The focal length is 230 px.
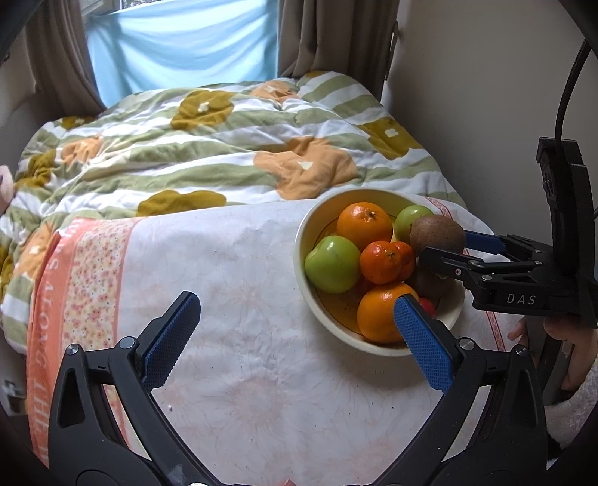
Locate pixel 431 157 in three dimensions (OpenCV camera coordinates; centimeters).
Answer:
(42.4, -22.7, 61.7)

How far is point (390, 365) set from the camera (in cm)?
18.5

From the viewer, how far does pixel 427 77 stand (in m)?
0.766

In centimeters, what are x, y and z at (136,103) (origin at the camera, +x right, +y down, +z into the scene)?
(-77.0, -60.1, 77.4)

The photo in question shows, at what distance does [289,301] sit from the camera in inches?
8.70

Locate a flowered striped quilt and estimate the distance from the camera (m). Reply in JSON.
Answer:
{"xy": [209, 149], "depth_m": 0.624}

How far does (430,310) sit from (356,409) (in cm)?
11.9

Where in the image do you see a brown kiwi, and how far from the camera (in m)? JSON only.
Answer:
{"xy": [437, 235], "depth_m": 0.189}

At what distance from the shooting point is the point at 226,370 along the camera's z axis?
174 mm

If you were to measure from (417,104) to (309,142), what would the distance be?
68.2 cm

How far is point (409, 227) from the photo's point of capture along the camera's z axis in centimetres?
22.9

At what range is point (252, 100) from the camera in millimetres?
702

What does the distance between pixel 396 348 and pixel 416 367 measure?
0.187ft

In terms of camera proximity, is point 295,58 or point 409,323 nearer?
point 409,323

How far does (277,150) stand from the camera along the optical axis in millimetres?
661

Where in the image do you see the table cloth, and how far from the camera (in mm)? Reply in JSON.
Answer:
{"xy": [232, 299], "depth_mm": 217}

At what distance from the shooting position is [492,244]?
0.559 ft

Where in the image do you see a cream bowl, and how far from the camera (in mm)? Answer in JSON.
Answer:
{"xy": [310, 220], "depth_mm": 242}

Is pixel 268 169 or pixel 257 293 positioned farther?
pixel 268 169

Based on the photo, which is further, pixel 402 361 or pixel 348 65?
pixel 348 65

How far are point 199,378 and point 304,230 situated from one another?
182 millimetres
